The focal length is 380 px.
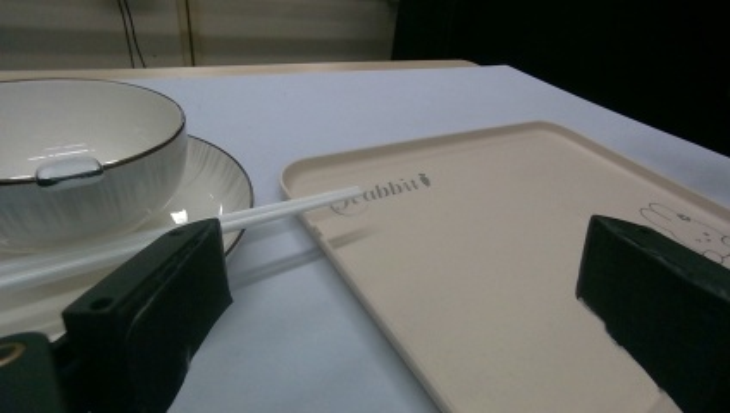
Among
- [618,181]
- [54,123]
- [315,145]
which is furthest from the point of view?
[618,181]

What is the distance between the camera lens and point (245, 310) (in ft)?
0.637

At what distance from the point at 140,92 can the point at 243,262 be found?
4.68 inches

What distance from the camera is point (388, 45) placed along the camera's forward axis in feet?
6.382

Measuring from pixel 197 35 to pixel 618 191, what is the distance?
1554 millimetres

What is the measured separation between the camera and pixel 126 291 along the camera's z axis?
6.2 cm

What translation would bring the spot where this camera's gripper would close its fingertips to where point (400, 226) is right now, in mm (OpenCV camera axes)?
(16, 7, 155)

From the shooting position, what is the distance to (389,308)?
208 millimetres

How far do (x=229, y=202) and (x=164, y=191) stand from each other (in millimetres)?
47

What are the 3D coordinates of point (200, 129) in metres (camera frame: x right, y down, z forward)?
(-0.147, -0.069, 0.333)

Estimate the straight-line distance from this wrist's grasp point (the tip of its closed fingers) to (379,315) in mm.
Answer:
94

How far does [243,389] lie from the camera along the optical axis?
0.533 feet

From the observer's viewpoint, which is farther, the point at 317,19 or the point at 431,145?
the point at 317,19

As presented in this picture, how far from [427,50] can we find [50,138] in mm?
1420

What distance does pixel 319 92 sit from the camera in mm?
449

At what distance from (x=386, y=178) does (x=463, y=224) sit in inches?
2.98

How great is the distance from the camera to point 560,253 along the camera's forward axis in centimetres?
27.4

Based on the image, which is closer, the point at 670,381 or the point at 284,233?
the point at 670,381

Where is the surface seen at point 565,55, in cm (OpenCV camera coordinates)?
(51.7, -39.0, 95.8)

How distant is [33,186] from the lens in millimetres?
140

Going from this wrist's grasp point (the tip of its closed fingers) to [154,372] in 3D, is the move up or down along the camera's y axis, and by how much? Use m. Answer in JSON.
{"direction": "down", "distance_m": 0.021}

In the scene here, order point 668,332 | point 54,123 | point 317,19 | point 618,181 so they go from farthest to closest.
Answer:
point 317,19, point 618,181, point 54,123, point 668,332

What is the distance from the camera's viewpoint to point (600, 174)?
39.1 cm

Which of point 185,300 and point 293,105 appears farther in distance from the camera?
point 293,105

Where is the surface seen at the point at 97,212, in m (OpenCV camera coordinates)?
(-0.116, 0.002, 0.161)

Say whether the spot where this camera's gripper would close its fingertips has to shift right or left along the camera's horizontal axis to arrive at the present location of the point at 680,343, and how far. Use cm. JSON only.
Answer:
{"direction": "right", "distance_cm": 4.5}

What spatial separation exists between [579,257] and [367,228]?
15.9 cm
